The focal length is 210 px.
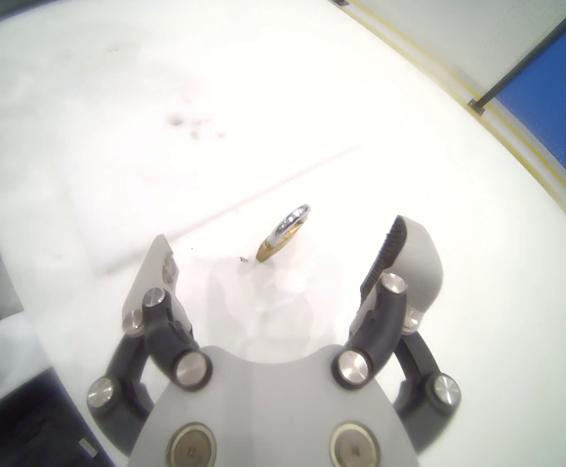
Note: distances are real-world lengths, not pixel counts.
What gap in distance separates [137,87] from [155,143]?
3.27 inches

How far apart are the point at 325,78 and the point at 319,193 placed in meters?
0.190

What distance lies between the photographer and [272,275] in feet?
0.588

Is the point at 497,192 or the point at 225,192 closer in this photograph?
the point at 225,192

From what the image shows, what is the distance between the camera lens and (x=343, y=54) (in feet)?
1.068

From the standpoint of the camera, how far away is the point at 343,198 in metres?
0.224

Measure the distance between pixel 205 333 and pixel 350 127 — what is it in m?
0.273

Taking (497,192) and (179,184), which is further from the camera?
(497,192)

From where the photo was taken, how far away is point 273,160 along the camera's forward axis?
0.729ft

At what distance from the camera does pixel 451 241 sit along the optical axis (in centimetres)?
23.1

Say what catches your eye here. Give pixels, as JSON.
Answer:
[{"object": "lock", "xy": [284, 228]}]

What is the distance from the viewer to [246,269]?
177mm

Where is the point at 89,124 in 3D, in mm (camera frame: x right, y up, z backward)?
(-182, 98, -196)

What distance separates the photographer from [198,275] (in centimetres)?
16.8

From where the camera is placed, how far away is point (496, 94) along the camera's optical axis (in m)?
1.380

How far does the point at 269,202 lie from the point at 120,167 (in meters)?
0.137

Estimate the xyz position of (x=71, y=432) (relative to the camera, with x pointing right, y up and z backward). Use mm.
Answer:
(-130, -130, -115)

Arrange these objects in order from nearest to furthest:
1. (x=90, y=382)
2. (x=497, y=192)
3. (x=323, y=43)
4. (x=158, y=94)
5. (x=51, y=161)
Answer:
(x=90, y=382) → (x=51, y=161) → (x=158, y=94) → (x=497, y=192) → (x=323, y=43)
